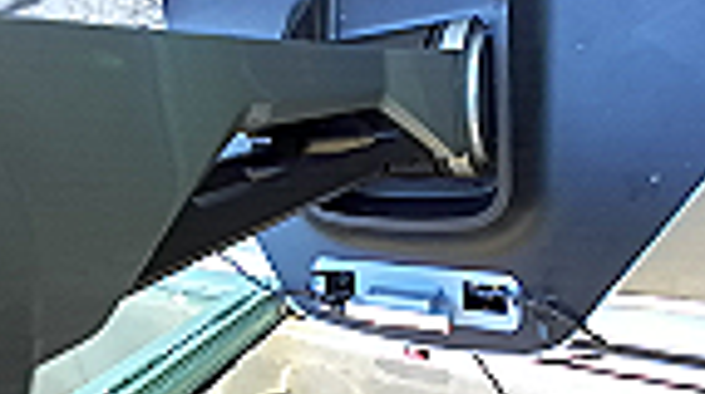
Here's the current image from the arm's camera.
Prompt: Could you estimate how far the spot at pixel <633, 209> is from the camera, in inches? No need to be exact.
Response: 14 inches.

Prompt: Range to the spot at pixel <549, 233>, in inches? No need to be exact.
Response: 15 inches.

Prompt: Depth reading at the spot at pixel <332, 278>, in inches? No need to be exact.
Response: 20 inches.

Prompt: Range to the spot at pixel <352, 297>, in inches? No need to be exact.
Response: 20 inches.

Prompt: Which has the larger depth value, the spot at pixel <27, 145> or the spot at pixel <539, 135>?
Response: The spot at pixel <539, 135>.

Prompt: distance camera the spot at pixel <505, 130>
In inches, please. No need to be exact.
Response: 14 inches.

